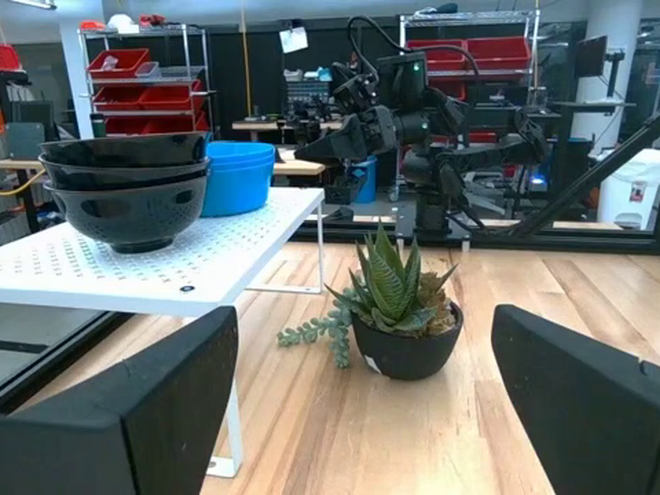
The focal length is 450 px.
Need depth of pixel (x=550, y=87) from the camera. Depth: 157.9 in.
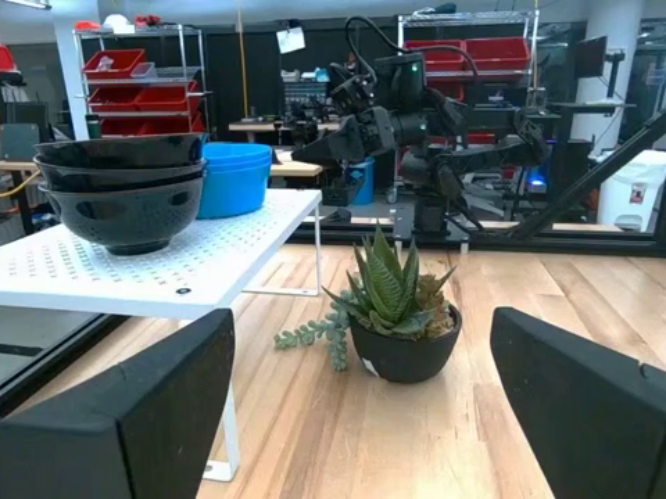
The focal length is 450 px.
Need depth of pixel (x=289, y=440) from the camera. Depth: 13.7 in.
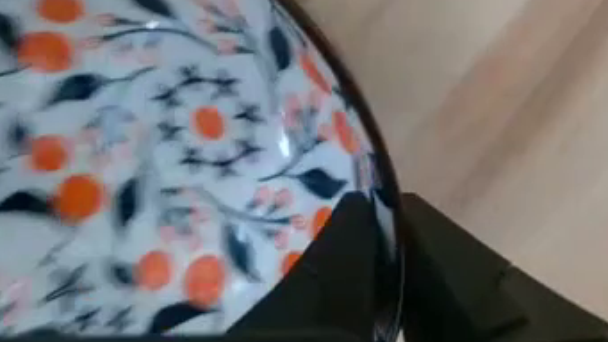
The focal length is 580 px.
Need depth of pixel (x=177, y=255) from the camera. Depth: 6.1 in.
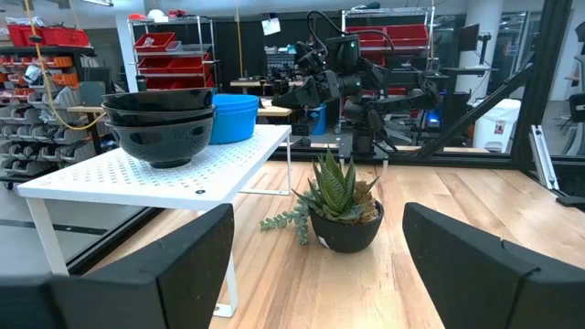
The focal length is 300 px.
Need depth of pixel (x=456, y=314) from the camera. Depth: 3.1 in.
